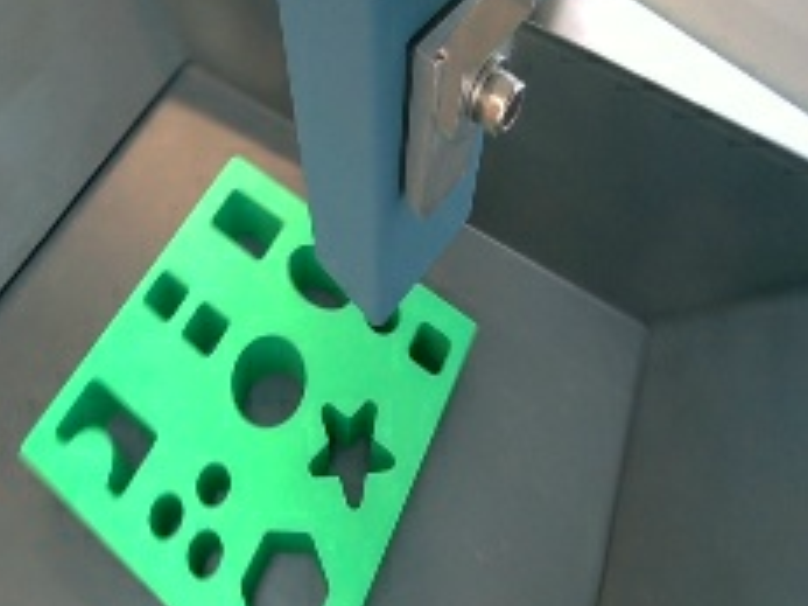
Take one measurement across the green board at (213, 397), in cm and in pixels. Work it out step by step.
Real size ≈ 22.9 cm
Edges: (109, 323), (393, 526)
Size in pixels = √((393 - 109)² + (526 - 323)²) = 349 px
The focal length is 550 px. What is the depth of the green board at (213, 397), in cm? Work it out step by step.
Depth = focal length × real size / size in pixels = 550 × 22.9 / 349 = 36.1 cm
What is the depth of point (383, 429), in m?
0.371
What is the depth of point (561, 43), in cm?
40.5
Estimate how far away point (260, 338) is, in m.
0.399
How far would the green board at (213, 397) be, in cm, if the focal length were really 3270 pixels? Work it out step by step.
Depth = focal length × real size / size in pixels = 3270 × 22.9 / 349 = 214.6 cm
